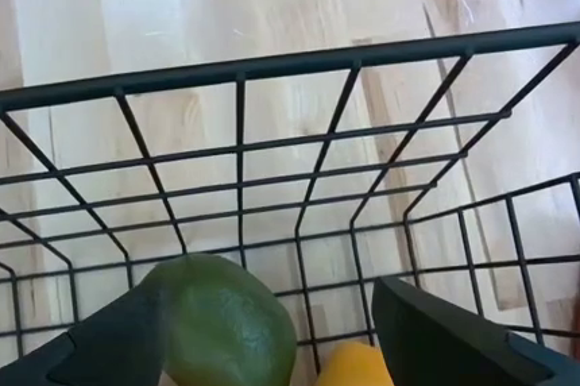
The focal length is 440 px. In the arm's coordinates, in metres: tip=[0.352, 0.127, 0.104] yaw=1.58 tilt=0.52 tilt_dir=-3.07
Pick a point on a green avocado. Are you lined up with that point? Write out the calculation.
Green avocado: pixel (220, 331)
Where the gripper would land: (271, 296)
Gap right in the picture ≈ -0.019 m
Gap up in the picture ≈ -0.013 m
Picture right, in the arm's axes = (cos(yaw), sin(yaw)) = (cos(1.58), sin(1.58)) = (-0.009, 1.000)
Picture up, in the arm's axes = (-sin(yaw), cos(yaw)) = (-1.000, -0.009)
Move = gap right × picture right + gap up × picture up = -0.019 × (-0.009, 1.000) + (-0.013) × (-1.000, -0.009) = (0.013, -0.019) m
New position = tip + move = (0.352, 0.127) + (0.013, -0.019) = (0.365, 0.108) m
Distance to move = √(0.013² + (-0.019)²) = 0.023 m
Lined up (within 0.02 m)? 0.023 ≥ 0.02, so no
